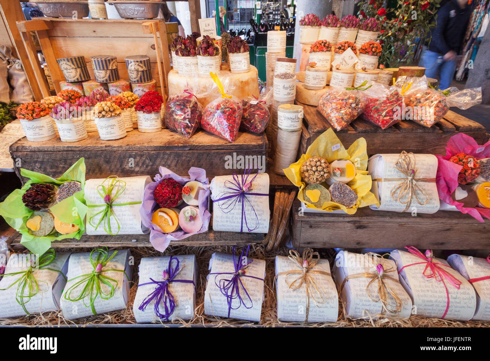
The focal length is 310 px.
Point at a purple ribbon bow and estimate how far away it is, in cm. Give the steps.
Pixel: (236, 281)
Endpoints: (228, 317), (243, 246)
Size in pixels = sqrt((243 - 228)**2 + (317 - 246)**2) = 73 px
Physical size ~ 14.6 cm
Depth = focal length * physical size / size in pixels = 310 * 14.6 / 73 = 62.0 cm
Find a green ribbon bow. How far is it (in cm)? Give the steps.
Pixel: (95, 280)
Endpoints: (83, 303), (114, 250)
Size in pixels = sqrt((114 - 83)**2 + (303 - 250)**2) = 61 px
Physical size ~ 12.8 cm
Depth = focal length * physical size / size in pixels = 310 * 12.8 / 61 = 65.0 cm
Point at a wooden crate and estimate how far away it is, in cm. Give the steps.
Pixel: (137, 153)
Endpoints: (12, 156), (265, 150)
Size in pixels = sqrt((265 - 12)**2 + (156 - 150)**2) = 253 px
Physical size ~ 54.5 cm
Depth = focal length * physical size / size in pixels = 310 * 54.5 / 253 = 66.8 cm
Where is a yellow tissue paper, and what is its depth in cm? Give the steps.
Pixel: (331, 155)
Endpoints: (307, 150), (378, 202)
Size in pixels = sqrt((378 - 307)**2 + (202 - 150)**2) = 88 px
Physical size ~ 17.8 cm
Depth = focal length * physical size / size in pixels = 310 * 17.8 / 88 = 62.7 cm
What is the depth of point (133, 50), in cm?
81.8
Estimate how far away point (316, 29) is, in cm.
85.8
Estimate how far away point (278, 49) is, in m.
0.832
